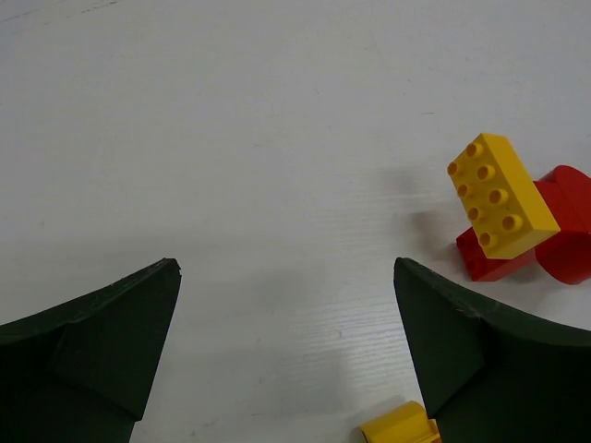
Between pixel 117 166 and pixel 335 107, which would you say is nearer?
pixel 117 166

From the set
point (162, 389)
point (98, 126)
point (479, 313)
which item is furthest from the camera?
point (98, 126)

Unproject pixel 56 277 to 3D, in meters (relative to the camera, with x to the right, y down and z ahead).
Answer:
(-0.143, 0.030, 0.212)

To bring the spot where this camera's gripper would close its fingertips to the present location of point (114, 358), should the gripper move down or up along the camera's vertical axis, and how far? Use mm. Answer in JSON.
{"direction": "down", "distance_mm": 21}

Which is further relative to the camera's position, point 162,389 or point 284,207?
point 284,207

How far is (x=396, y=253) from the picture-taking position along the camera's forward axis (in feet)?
0.77

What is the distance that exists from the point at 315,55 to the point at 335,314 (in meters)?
0.24

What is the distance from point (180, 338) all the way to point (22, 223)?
0.13 metres

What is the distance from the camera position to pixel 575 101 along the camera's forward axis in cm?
32.6

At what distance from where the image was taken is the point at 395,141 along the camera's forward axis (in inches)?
11.23

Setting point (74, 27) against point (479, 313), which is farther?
point (74, 27)

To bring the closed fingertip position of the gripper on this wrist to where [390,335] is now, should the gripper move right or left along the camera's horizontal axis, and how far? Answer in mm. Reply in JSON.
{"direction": "right", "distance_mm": 59}

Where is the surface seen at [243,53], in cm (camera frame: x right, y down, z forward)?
(-5.0, -16.0, 33.0)

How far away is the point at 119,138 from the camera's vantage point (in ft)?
0.88

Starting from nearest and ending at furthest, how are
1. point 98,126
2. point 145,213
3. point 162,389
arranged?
point 162,389, point 145,213, point 98,126

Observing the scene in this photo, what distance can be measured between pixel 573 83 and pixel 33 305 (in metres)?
0.47

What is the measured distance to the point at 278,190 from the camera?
0.832 feet

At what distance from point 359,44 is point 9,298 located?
34.4 cm

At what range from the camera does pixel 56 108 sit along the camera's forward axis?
0.28 meters

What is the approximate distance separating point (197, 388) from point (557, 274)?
207mm

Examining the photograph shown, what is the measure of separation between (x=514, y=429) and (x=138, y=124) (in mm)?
290

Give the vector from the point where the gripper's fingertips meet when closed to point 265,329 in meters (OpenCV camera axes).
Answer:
(-0.013, 0.042, 0.054)

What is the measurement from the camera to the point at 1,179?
0.24 meters

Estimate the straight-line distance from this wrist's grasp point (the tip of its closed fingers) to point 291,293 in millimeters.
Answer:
70

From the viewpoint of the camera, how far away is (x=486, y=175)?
18.7 centimetres

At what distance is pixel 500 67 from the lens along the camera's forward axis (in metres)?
0.34

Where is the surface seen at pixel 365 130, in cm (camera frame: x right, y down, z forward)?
(5.4, -7.7, 28.9)
